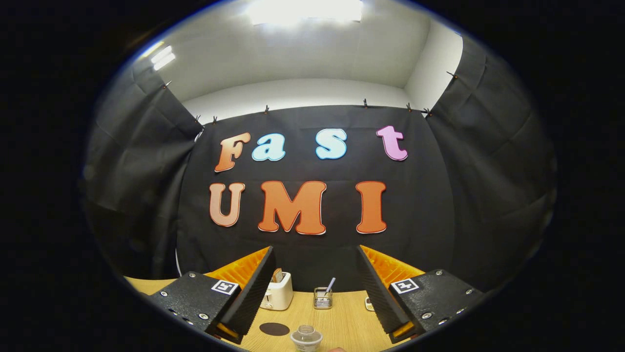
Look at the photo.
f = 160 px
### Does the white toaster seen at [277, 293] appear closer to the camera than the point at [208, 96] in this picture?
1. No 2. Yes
2

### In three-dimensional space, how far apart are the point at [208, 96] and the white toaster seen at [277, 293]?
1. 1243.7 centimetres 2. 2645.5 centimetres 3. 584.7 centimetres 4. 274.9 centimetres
4

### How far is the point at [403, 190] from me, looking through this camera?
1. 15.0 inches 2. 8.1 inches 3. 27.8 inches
3

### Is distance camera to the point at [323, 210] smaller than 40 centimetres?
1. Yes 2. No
2

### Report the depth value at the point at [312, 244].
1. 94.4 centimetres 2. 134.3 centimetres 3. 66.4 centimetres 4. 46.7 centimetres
3

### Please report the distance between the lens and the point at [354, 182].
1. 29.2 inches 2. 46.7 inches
1

